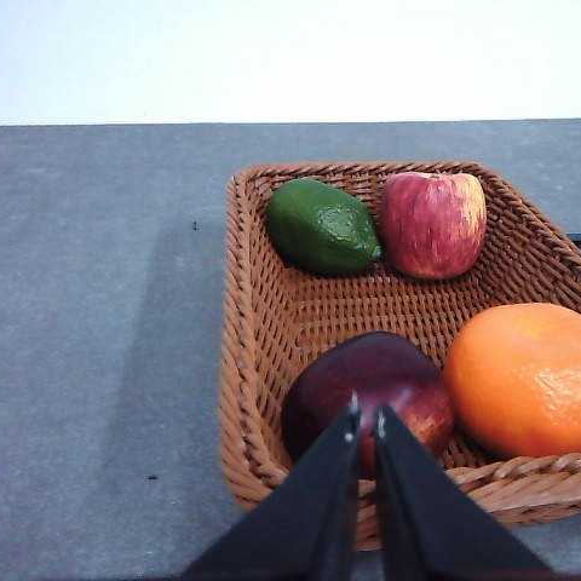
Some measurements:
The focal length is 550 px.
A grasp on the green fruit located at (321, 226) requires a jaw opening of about 2.3 inches.
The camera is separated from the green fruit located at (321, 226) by 13.6 inches.
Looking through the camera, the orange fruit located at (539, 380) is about 8.4 inches away.
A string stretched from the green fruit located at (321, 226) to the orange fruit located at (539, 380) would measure 7.1 inches.
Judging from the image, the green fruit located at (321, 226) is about 3.2 inches long.
